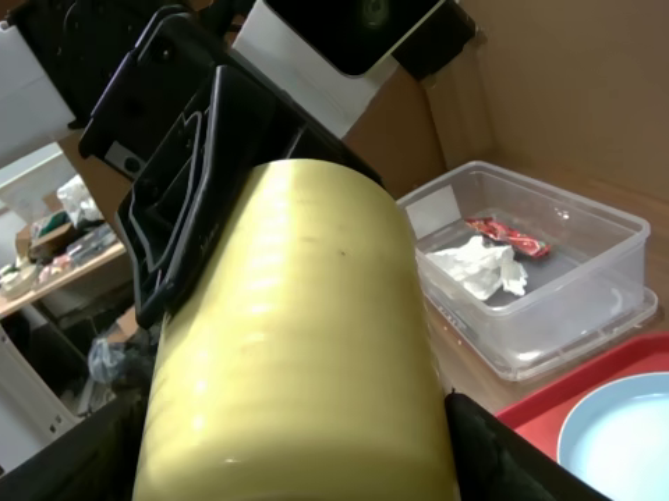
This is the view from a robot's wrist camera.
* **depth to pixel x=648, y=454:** 39.2 cm
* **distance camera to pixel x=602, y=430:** 41.9 cm
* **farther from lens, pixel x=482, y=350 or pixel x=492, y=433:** Pixel x=482, y=350
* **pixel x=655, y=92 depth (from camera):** 56.1 cm
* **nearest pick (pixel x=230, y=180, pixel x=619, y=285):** Pixel x=230, y=180
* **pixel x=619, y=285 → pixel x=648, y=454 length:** 16.5 cm
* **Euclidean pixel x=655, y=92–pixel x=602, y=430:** 39.8 cm
